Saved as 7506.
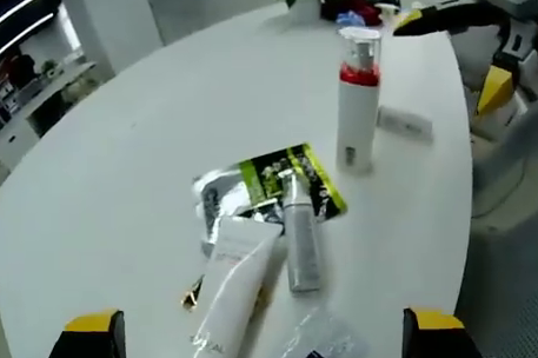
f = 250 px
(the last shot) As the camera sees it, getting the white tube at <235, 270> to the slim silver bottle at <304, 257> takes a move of 5.7 centimeters to the right, 1.1 centimeters up and 0.3 centimeters back.
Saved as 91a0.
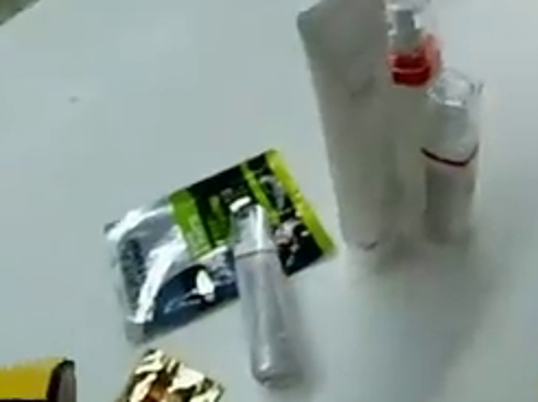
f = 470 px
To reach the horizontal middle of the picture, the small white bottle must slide left.
